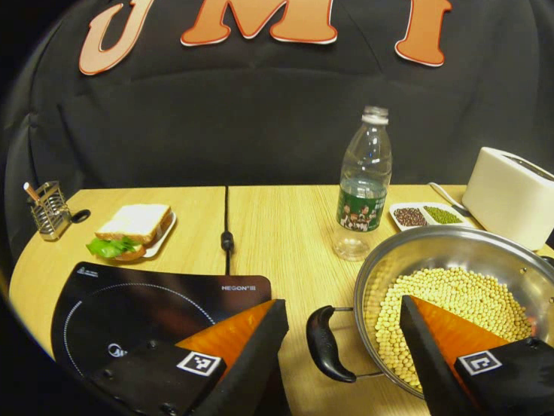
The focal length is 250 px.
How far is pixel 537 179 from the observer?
7.08 inches

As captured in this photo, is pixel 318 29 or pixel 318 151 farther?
pixel 318 151

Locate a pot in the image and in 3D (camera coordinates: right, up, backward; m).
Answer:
(467, 285), at (0.220, -0.113, -0.209)

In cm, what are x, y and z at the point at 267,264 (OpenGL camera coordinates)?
(-1.5, -8.2, -30.8)

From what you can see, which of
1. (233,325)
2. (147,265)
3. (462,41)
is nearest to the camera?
(233,325)

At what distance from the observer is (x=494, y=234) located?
203 mm

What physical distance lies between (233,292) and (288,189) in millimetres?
332

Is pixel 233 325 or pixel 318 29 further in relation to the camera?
pixel 318 29

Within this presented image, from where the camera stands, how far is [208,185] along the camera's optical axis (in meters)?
0.599

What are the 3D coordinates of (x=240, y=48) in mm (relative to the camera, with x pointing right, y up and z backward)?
(-107, 378, -409)

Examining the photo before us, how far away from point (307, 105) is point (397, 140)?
0.856 feet

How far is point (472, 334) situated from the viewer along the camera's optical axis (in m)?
0.070

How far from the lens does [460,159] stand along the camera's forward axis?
0.575 meters

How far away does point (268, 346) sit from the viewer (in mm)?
108

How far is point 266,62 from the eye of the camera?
43.2cm

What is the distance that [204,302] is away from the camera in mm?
192

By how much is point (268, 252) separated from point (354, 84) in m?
0.448

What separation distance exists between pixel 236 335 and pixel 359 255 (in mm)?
229
